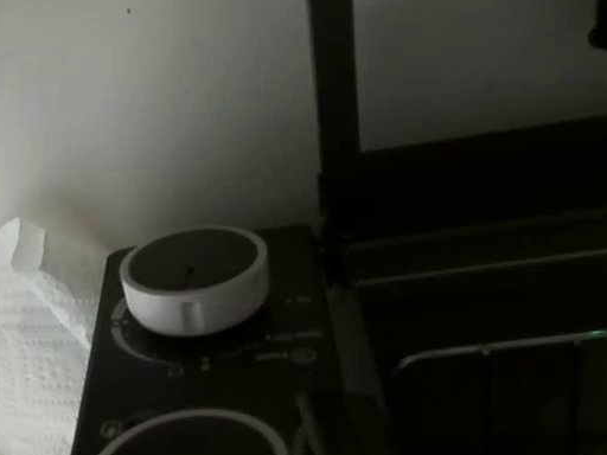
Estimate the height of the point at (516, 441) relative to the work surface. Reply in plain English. Relative to the work surface, the height of the point at (516, 441) is 7.8 centimeters.
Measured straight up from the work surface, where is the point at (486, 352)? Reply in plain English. Measured up from the work surface, the point at (486, 352) is at 7.9 centimeters.
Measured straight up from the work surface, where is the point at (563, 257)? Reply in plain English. Measured up from the work surface, the point at (563, 257) is at 4.3 centimeters.
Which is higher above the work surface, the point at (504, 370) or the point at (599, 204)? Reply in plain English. Of the point at (504, 370) and the point at (599, 204), the point at (504, 370) is higher.
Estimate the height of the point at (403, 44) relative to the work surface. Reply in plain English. Relative to the work surface, the height of the point at (403, 44) is 0.0 centimeters.
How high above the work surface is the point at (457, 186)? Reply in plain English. The point at (457, 186) is 2.2 centimeters above the work surface.
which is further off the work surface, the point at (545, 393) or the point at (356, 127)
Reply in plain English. The one that's higher is the point at (545, 393).
